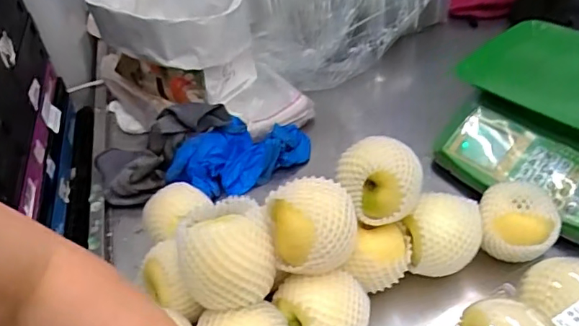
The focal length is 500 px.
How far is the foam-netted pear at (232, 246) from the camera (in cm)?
47.6
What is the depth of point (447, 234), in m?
0.527
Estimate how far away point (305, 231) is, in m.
0.451
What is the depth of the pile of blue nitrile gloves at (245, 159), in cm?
70.3
